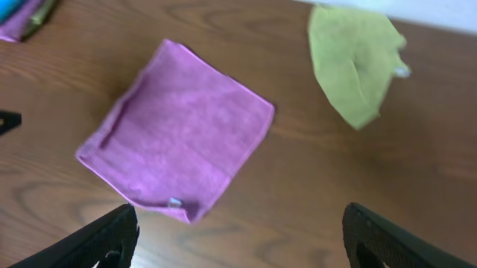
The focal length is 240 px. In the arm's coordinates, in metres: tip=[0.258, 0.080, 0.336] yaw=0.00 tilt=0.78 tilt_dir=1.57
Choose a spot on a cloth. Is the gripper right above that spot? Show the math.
Cloth: pixel (171, 145)
Going straight down, the gripper lands at: (235, 221)
Offset right in the image ≈ -0.123 m
Offset up in the image ≈ 0.134 m
Image right, in the arm's axes = (cos(yaw), sin(yaw)) = (cos(0.00), sin(0.00)) = (1.000, 0.000)
Image up, in the arm's axes = (-sin(yaw), cos(yaw)) = (0.000, 1.000)
Move = offset right × image right + offset up × image up = -0.123 × (1.000, 0.000) + 0.134 × (0.000, 1.000) = (-0.123, 0.134) m
Target = tip + move = (0.258, 0.080) + (-0.123, 0.134) = (0.135, 0.214) m
Distance to move = √((-0.123)² + 0.134²) = 0.182 m
Lined up (within 0.02 m)? 0.182 ≥ 0.02, so no
